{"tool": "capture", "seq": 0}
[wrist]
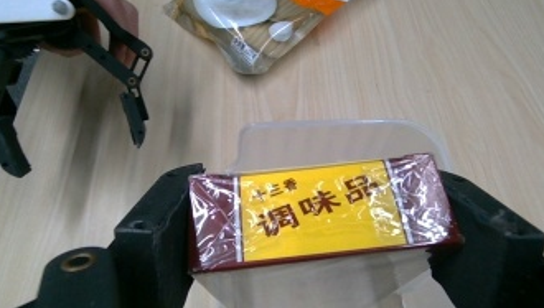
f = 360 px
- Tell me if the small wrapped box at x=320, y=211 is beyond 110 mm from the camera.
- no
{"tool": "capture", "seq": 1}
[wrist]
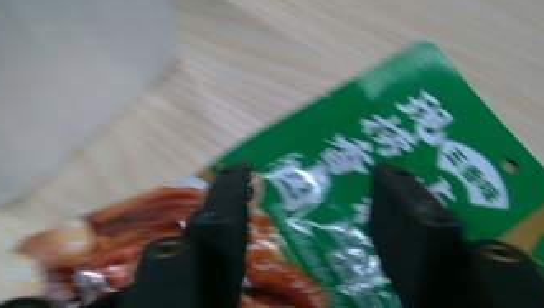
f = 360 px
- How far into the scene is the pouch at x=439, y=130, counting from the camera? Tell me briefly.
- Estimated at 184 mm.
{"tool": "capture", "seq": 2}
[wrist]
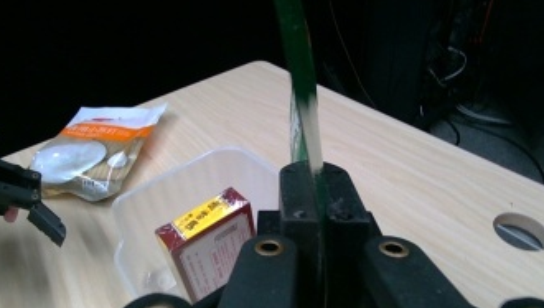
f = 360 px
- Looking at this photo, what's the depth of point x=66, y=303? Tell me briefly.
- The depth is 328 mm.
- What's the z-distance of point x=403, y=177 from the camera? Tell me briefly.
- 432 mm from the camera.
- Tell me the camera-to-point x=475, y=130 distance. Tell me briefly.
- Looks like 1635 mm.
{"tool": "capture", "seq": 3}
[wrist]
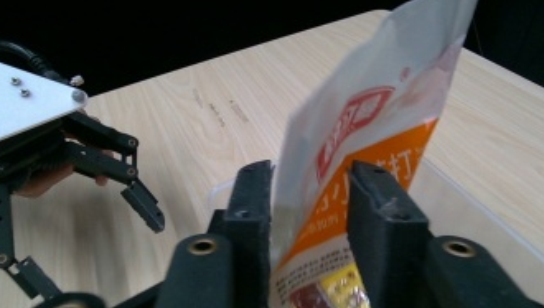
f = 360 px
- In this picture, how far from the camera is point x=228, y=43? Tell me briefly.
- About 886 mm from the camera.
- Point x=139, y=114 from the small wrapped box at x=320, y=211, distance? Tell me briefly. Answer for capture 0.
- Around 217 mm, point to point.
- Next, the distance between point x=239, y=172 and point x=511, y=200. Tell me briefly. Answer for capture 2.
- Around 300 mm.
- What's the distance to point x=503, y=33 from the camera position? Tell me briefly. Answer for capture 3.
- Point x=503, y=33 sits about 1236 mm away.
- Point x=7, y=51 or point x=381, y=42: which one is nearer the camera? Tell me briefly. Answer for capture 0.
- Should be point x=7, y=51.
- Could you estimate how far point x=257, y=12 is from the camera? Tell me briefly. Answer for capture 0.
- I'd estimate 375 mm.
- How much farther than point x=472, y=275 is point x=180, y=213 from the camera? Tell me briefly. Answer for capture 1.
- by 92 mm
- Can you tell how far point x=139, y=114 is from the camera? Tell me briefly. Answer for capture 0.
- Roughly 255 mm.
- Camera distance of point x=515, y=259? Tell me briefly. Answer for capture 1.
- Its depth is about 64 mm.
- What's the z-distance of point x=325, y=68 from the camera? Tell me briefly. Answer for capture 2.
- 1627 mm from the camera.
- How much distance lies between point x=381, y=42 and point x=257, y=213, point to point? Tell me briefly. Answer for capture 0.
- 387 mm
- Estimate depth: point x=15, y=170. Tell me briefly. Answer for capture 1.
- That's 167 mm.
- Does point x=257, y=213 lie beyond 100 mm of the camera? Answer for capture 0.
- no
